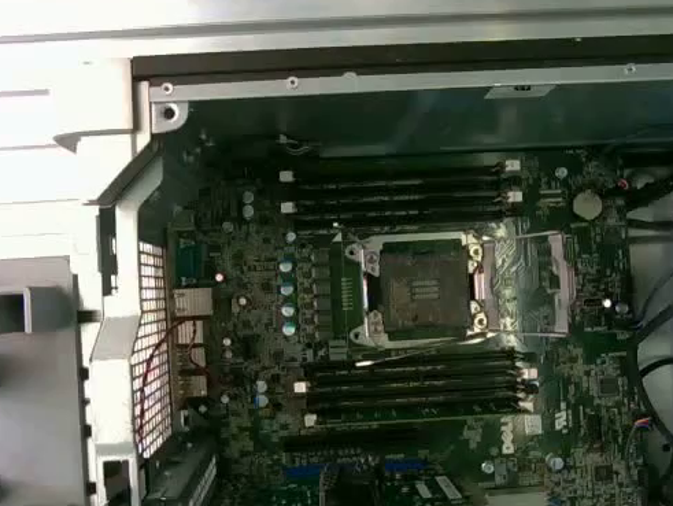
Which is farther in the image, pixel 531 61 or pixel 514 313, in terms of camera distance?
pixel 514 313

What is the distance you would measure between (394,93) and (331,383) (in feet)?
0.658

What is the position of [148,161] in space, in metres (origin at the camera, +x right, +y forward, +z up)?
(-0.078, 0.225, 0.038)

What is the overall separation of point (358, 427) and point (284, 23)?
0.934ft

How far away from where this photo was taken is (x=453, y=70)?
0.221 metres

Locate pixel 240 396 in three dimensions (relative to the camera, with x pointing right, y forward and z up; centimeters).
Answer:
(-6.3, 35.4, -9.5)

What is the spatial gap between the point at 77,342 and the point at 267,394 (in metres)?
0.139

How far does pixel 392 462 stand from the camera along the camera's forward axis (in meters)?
0.353

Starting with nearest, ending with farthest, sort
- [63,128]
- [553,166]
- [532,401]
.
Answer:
[63,128], [532,401], [553,166]

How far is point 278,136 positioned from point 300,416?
17.9 centimetres

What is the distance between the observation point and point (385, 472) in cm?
33.9

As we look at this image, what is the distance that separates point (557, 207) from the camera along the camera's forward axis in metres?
0.376

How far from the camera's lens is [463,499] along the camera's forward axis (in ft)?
0.974

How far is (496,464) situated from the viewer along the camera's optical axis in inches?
14.20

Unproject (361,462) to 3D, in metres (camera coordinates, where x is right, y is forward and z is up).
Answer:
(0.016, 0.352, -0.138)

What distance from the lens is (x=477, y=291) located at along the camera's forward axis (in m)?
0.363

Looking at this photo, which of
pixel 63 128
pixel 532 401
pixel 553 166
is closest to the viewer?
pixel 63 128

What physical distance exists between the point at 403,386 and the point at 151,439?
0.166m

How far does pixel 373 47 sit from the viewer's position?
219 millimetres

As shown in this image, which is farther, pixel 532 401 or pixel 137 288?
pixel 532 401

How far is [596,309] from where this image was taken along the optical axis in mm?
371

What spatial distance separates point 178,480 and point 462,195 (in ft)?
0.809
